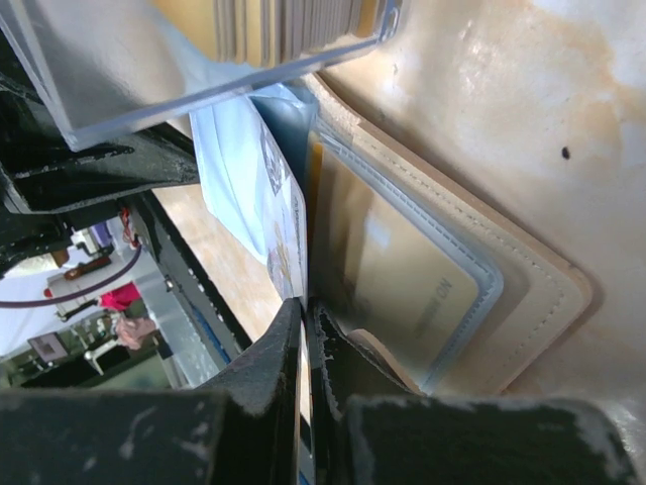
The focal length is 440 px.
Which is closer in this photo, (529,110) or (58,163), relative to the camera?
(529,110)

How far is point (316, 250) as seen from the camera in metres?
0.15

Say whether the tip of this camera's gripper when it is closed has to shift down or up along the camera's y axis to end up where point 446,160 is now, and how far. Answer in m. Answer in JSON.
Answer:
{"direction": "up", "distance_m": 0.038}

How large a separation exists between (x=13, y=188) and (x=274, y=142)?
0.421 feet

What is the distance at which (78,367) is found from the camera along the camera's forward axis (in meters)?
3.52

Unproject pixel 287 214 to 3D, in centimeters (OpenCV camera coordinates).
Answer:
(-1.2, -0.9, 14.0)

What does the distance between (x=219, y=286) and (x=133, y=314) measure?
328.1cm

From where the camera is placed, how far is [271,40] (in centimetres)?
7.2

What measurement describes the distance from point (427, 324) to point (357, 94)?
61mm

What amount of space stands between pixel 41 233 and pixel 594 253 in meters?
0.47

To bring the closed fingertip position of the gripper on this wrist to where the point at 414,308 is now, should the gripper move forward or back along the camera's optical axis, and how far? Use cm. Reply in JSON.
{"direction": "back", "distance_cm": 3.2}

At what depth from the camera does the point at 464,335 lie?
10.5 centimetres

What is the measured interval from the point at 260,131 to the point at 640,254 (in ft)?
0.34

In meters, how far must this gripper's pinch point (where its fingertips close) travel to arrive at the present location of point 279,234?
0.03

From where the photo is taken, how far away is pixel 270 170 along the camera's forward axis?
140 mm

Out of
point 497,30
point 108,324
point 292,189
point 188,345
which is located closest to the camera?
point 497,30

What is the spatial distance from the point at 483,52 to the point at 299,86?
5.7 centimetres

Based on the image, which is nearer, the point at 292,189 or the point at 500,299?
the point at 500,299

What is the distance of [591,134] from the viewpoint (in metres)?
0.07

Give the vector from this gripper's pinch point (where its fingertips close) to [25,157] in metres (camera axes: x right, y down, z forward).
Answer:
(-0.121, -0.058, 0.034)

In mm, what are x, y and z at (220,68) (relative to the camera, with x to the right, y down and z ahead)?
(-18, -31, 77)

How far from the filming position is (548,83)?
6.7 centimetres

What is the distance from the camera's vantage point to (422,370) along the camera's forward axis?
0.412ft

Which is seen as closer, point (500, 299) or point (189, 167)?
point (500, 299)

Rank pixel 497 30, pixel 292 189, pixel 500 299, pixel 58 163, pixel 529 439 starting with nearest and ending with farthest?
pixel 529 439
pixel 497 30
pixel 500 299
pixel 292 189
pixel 58 163

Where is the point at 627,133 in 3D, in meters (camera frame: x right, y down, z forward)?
(0.042, -0.015, 0.061)

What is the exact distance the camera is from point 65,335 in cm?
350.2
